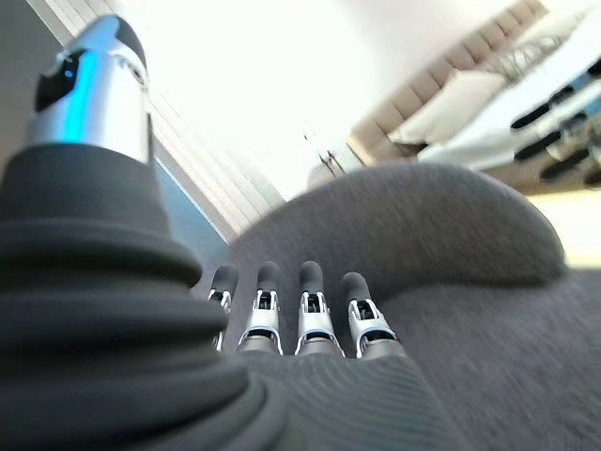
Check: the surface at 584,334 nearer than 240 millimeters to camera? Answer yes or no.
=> No.
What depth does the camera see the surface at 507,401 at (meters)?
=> 0.396 meters or so.
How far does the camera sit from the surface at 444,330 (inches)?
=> It's roughly 22.7 inches from the lens.
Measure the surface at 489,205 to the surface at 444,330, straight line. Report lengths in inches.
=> The distance is about 9.9 inches.
